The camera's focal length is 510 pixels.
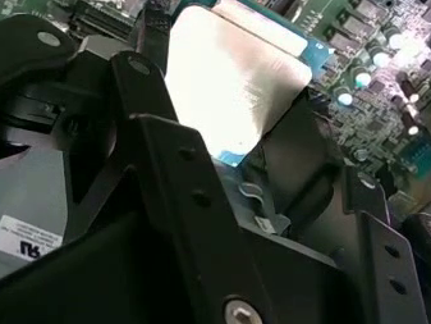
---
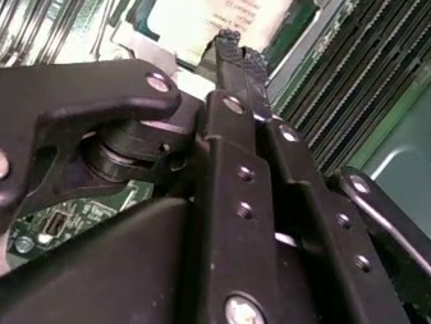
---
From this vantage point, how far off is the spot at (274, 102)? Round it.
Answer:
roughly 20 centimetres
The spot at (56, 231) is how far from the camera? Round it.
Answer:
roughly 21 centimetres
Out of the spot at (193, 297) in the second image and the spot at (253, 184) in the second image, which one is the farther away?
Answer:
the spot at (253, 184) in the second image
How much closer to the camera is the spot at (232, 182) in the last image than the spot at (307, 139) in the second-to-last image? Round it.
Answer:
5 centimetres
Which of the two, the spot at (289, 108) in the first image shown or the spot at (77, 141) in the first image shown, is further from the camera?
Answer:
the spot at (289, 108) in the first image shown
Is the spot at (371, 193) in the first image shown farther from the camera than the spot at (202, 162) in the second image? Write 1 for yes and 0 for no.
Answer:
1
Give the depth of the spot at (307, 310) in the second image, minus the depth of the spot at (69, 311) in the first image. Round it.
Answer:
2 centimetres
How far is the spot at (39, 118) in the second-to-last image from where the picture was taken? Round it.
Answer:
roughly 10 centimetres
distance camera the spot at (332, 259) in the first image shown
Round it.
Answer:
roughly 10 centimetres
